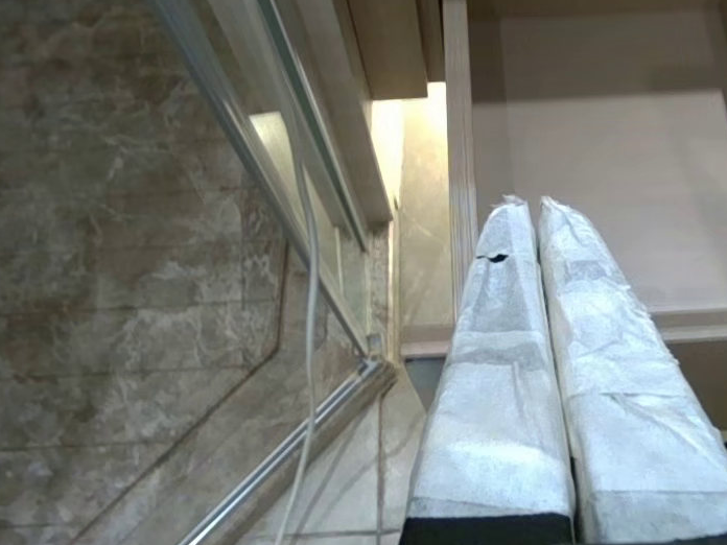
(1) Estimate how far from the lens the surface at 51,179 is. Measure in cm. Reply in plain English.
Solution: In camera coordinates, the surface at 51,179 has a depth of 81.8 centimetres.
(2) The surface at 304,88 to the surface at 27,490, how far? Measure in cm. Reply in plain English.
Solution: The distance from the surface at 304,88 to the surface at 27,490 is 45.0 centimetres.
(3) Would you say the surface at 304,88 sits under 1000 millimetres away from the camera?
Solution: yep
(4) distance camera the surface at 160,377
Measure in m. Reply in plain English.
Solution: In this image, the depth of the surface at 160,377 is roughly 0.694 metres.
